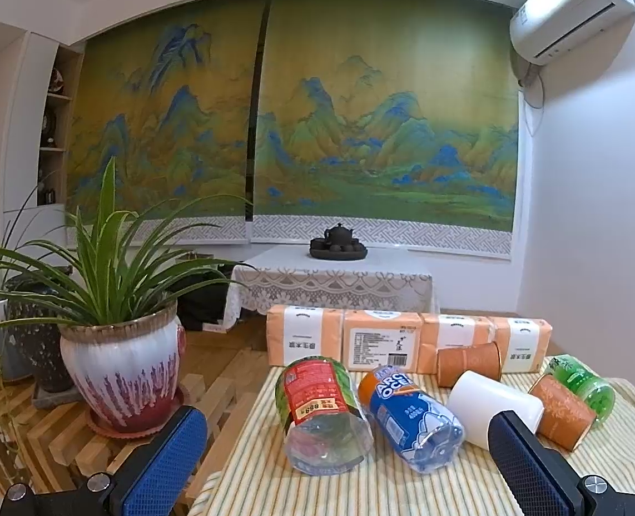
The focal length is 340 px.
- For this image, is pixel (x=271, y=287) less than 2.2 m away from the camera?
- Yes
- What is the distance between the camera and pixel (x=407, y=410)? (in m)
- Around 0.291 m
